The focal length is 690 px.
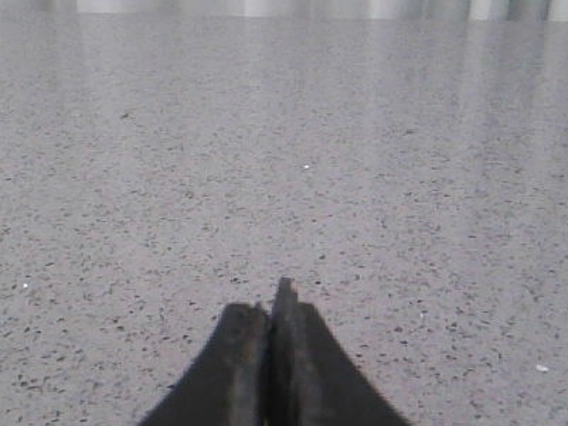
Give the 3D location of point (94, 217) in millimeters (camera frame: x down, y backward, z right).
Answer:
(2, -323, -88)

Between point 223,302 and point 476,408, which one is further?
point 223,302

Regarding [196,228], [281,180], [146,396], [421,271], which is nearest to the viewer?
[146,396]

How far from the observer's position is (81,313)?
256mm

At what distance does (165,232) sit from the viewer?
311 mm

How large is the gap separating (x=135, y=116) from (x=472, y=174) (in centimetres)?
21.3

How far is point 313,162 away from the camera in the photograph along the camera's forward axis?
1.266 ft

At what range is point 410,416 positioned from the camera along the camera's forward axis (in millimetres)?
215

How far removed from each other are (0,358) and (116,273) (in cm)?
6.0

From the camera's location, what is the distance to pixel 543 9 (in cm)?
75.2

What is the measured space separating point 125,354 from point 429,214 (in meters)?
0.163

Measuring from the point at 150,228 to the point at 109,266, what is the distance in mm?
35

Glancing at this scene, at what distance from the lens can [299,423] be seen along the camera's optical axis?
84 mm

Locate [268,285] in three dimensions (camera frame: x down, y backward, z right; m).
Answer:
(0.029, -0.276, -0.006)

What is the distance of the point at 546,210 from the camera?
1.115 ft

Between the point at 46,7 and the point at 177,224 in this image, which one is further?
the point at 46,7

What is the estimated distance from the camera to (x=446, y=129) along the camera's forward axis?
43.6cm

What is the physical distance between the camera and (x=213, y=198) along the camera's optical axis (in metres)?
0.342

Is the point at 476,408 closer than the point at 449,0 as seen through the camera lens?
Yes

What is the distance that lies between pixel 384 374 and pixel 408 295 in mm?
48

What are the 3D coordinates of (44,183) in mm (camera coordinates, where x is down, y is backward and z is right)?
(-15, -354, -122)

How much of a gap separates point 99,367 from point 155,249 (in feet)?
0.248

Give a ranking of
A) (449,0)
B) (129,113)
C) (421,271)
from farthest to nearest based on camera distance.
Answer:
(449,0), (129,113), (421,271)
